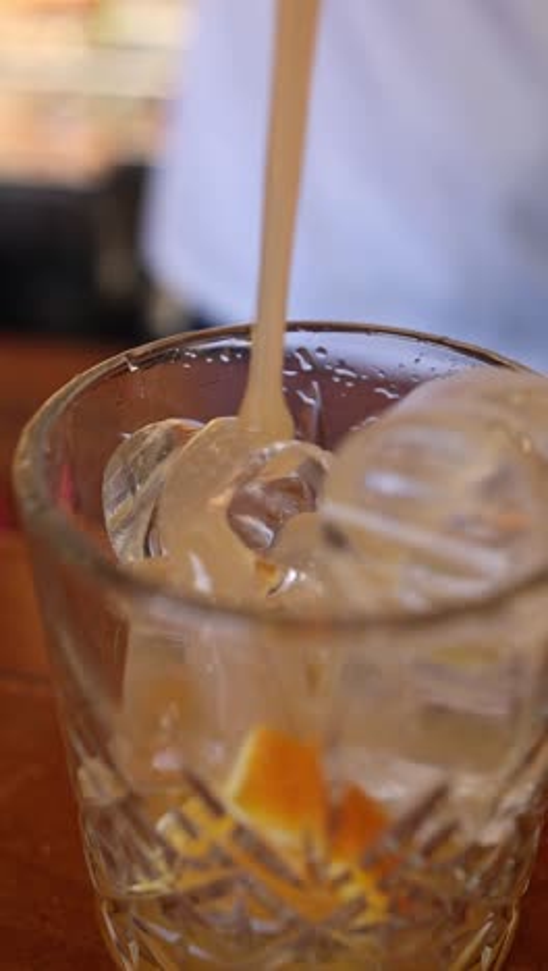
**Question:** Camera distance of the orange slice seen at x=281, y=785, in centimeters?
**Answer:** 29.7 cm

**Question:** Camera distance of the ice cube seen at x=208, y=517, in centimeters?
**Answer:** 33.8 cm

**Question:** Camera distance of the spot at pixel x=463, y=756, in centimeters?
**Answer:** 30.0 cm

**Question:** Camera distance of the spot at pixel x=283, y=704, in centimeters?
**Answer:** 29.3 cm

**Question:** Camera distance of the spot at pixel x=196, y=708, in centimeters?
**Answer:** 30.8 cm

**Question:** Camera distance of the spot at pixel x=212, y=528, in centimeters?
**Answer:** 33.6 cm

